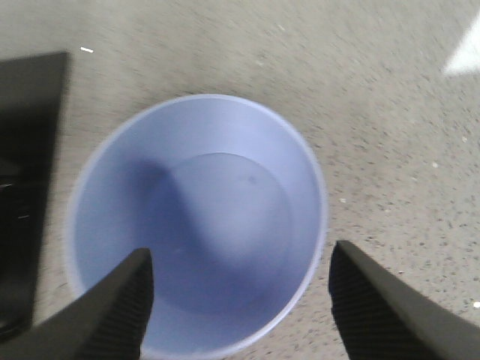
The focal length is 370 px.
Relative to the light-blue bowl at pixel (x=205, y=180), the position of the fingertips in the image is lower.
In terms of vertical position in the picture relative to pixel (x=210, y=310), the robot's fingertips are further up.
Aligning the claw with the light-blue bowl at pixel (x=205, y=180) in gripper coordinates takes 26 millimetres left and 32 millimetres down.
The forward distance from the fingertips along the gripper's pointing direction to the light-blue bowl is 158 millimetres.
